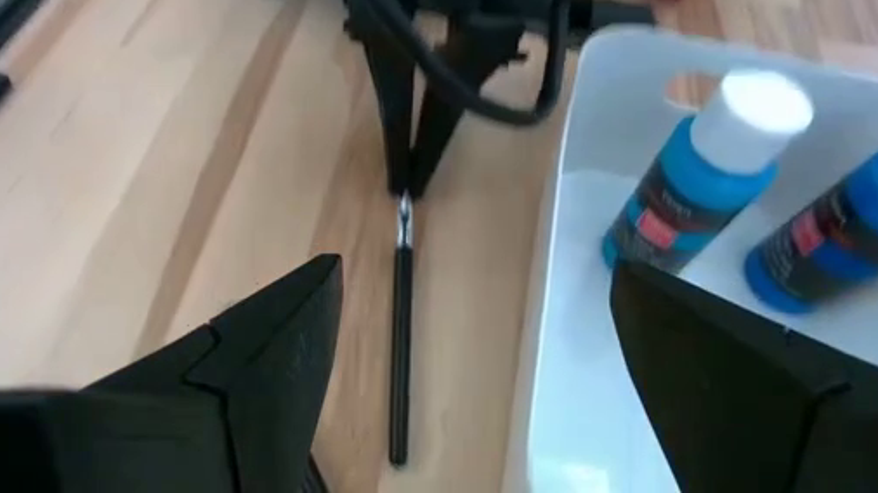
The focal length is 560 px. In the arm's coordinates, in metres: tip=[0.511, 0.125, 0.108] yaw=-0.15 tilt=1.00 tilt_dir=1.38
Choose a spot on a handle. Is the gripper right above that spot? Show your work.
Handle: at (399, 354)
Going straight down, the gripper lands at: (432, 428)
Offset right in the picture ≈ -0.012 m
Offset up in the picture ≈ 0.026 m
Picture right, in the arm's axes = (cos(yaw), sin(yaw)) = (cos(-0.15), sin(-0.15)) = (0.989, -0.149)
Picture up, in the arm's axes = (-sin(yaw), cos(yaw)) = (0.149, 0.989)
Move = offset right * picture right + offset up * picture up = -0.012 * (0.989, -0.149) + 0.026 * (0.149, 0.989) = (-0.008, 0.028) m
New position = tip + move = (0.511, 0.125) + (-0.008, 0.028) = (0.503, 0.153) m
Length of the move = sqrt((-0.008)^2 + 0.028^2) = 0.029 m
Lined up (within 0.02 m)? 0.029 >= 0.02, so no
